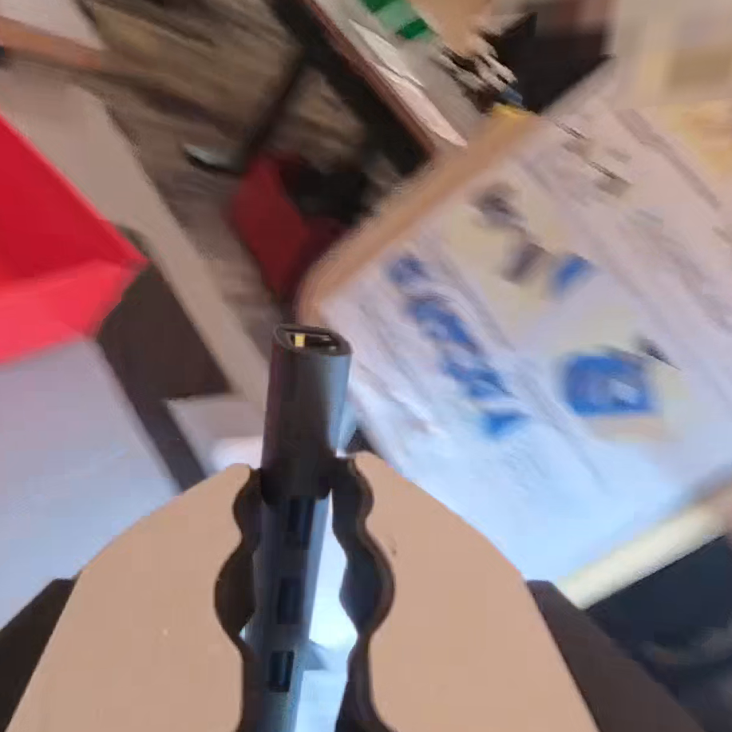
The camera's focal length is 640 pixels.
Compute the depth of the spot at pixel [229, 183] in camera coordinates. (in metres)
2.717 m
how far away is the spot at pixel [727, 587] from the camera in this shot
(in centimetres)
184.8 cm
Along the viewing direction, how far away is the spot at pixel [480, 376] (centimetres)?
50.0 cm
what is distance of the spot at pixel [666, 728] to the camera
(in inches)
2.7 in
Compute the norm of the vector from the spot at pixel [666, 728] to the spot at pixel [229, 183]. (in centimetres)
280.6 cm
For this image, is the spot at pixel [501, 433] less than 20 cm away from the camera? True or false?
False
